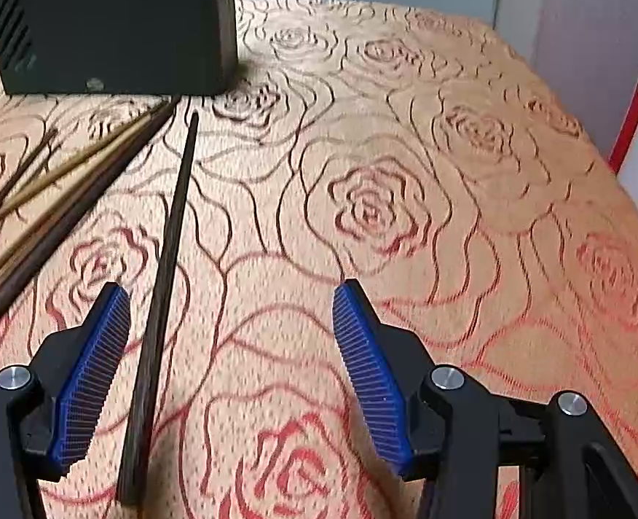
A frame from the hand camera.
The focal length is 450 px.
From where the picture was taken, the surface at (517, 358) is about 176 mm away.
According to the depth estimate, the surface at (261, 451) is 144 mm from the camera.
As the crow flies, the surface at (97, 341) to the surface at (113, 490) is 72 mm.
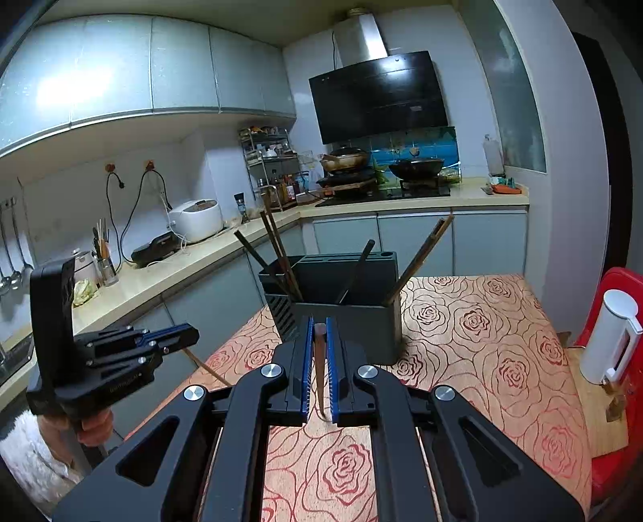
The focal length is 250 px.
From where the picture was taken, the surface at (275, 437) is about 267 mm away.
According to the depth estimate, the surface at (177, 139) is 1241 mm from the camera.
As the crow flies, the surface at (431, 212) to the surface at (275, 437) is 1058 mm.
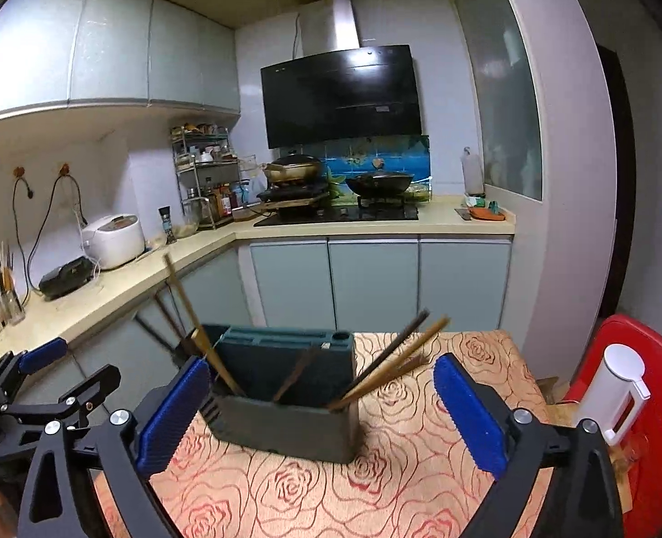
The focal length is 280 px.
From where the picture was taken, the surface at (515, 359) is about 416 mm away.
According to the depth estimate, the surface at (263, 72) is 1296 mm from the camera.
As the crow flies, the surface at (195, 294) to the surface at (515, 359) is 1032 mm.
